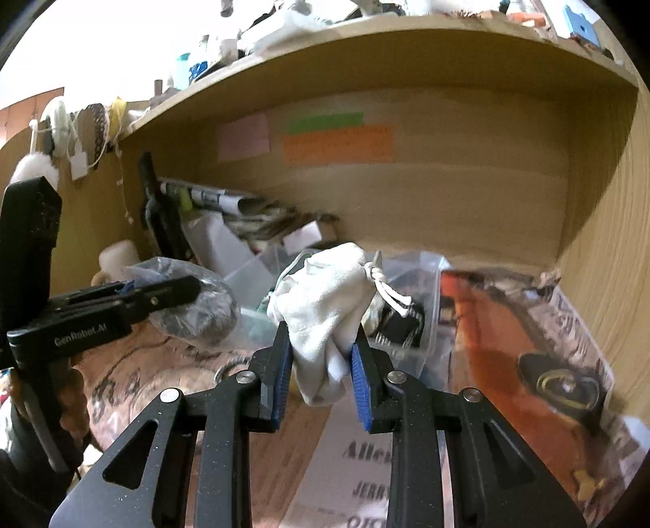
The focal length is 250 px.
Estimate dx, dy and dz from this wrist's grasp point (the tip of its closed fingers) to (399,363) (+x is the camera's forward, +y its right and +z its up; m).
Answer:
(0.065, 0.067, -0.043)

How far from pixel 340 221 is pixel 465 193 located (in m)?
0.232

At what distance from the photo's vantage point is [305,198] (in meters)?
0.470

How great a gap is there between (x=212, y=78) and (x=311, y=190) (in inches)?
11.23

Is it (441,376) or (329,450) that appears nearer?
(329,450)

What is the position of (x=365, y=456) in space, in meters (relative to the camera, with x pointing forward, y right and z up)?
(0.164, 0.039, -0.157)

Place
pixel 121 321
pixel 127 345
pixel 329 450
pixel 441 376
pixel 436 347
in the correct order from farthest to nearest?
1. pixel 127 345
2. pixel 436 347
3. pixel 441 376
4. pixel 329 450
5. pixel 121 321

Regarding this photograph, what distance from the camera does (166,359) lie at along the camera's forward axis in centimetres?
28.5

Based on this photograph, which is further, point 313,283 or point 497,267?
point 497,267

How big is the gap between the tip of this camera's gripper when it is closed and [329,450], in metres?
0.126

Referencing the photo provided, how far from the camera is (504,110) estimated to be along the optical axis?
0.243m

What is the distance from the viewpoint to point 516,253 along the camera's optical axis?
33.5cm

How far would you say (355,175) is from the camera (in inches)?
16.14

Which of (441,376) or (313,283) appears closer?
(313,283)

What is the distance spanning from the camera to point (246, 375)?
7.9 centimetres

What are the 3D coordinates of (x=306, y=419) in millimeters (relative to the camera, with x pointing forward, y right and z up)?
(205, -12, -141)

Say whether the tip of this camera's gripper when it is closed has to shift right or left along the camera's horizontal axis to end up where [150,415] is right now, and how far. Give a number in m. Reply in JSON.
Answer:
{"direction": "left", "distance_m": 0.050}

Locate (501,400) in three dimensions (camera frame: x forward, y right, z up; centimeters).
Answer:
(17.9, 18.7, -13.4)

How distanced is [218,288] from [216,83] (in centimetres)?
23.1

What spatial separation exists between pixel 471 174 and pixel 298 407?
0.400 m

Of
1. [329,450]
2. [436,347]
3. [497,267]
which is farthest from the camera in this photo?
[497,267]

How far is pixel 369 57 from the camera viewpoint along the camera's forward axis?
187 millimetres

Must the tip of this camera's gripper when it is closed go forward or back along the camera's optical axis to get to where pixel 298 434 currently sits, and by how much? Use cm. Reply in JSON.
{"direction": "forward", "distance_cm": 6.1}

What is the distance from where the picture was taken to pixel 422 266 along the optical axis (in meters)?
0.418

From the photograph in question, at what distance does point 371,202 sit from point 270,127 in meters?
0.246

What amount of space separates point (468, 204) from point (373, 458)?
377 mm

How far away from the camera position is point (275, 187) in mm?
485
